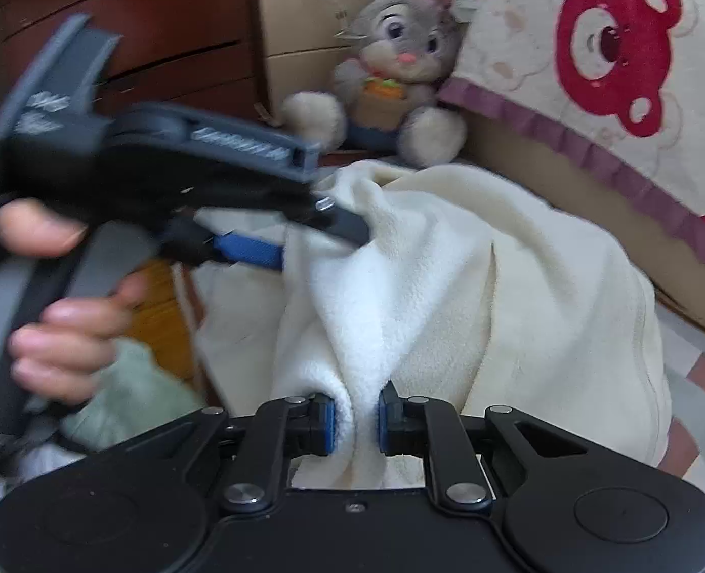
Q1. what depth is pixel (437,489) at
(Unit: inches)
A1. approximately 2.2 inches

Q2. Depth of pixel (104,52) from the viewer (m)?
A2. approximately 0.117 meters

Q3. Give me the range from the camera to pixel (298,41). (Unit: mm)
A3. approximately 639 millimeters

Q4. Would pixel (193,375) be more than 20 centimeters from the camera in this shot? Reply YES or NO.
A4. YES

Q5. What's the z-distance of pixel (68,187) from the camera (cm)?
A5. approximately 11.5 centimeters

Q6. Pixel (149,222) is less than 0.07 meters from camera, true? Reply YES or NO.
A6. NO

